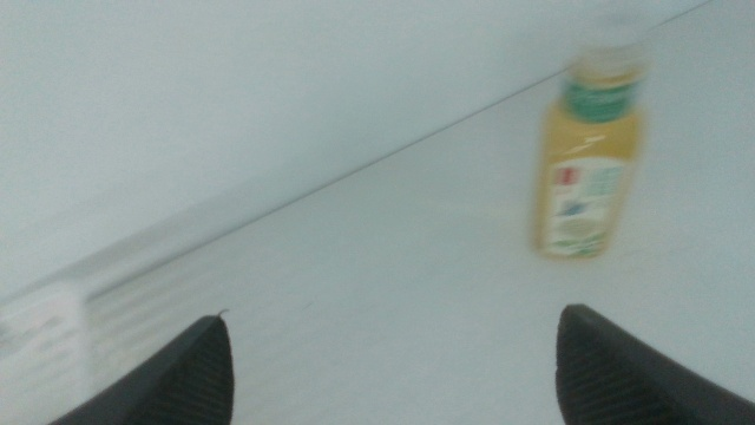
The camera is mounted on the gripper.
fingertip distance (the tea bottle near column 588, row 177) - 27 cm
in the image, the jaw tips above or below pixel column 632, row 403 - above
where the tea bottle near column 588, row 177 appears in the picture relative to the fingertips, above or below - above
